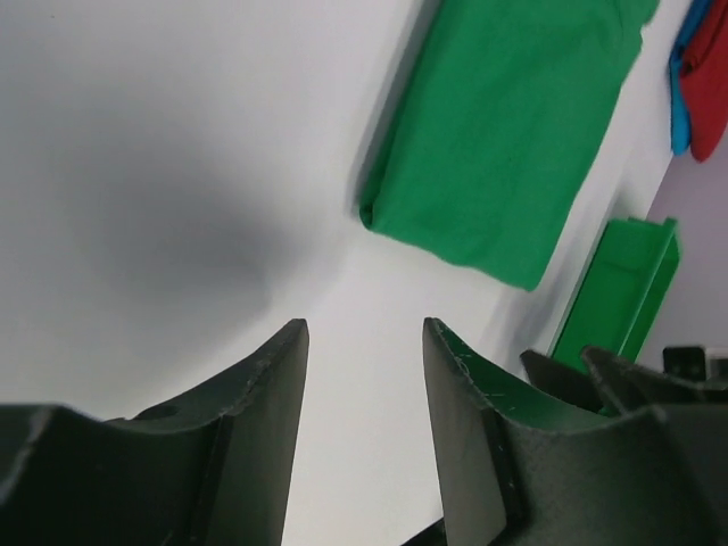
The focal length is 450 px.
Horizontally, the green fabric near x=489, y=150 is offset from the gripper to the right.
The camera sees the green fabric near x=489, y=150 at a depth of 211 mm.
